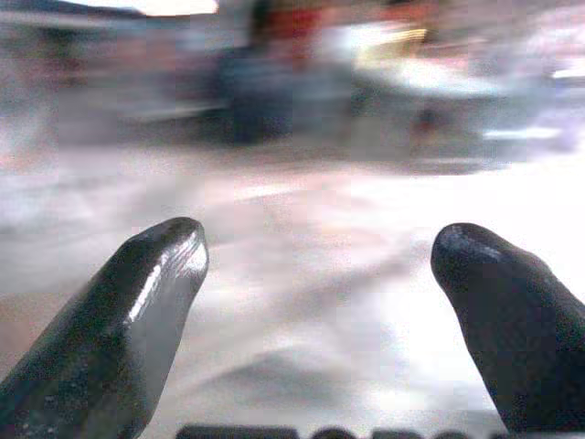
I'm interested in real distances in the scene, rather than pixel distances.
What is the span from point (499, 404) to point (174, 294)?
71mm

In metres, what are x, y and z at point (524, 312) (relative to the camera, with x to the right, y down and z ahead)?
(0.044, 0.017, 0.070)

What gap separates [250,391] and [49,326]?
92.4 cm

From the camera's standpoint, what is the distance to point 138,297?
0.212 feet

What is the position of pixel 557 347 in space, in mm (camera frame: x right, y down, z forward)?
(44, 21, 62)

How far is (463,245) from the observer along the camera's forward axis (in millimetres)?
91

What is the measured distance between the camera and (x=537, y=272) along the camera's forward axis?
0.073 metres

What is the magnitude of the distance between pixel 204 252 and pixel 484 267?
0.069 metres

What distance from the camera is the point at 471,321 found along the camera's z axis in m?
0.088

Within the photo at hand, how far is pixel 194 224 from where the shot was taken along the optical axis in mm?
94

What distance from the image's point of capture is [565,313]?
0.209ft

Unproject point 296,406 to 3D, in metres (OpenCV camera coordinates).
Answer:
(0.004, 0.448, 0.892)

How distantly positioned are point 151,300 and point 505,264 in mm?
71

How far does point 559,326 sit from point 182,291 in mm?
74

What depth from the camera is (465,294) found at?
0.296ft

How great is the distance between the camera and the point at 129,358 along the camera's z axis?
61mm

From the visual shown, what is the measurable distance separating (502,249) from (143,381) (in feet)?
0.255

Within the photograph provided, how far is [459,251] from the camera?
0.301 ft
